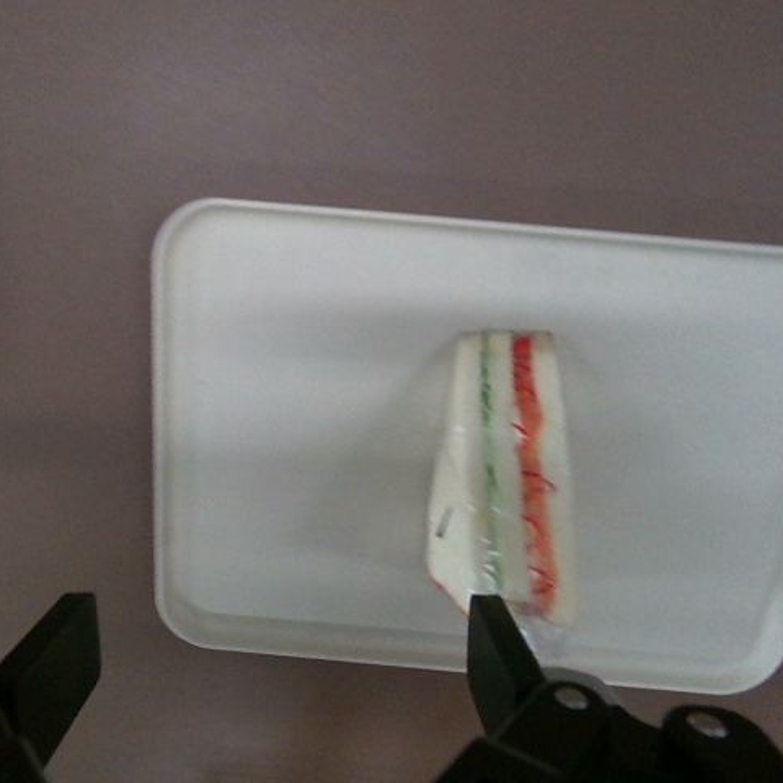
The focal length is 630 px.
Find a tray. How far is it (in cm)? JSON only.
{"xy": [299, 441], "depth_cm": 36.0}
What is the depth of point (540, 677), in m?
0.114
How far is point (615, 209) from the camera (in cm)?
31.7
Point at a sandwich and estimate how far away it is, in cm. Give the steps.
Pixel: (506, 478)
Edges: (433, 482), (570, 482)
Apparent size = 570 - 433 = 137 px
Real size ~ 6.2 cm
Depth = focal length * real size / apparent size = 630 * 6.2 / 137 = 28.5 cm
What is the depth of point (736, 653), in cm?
39.0
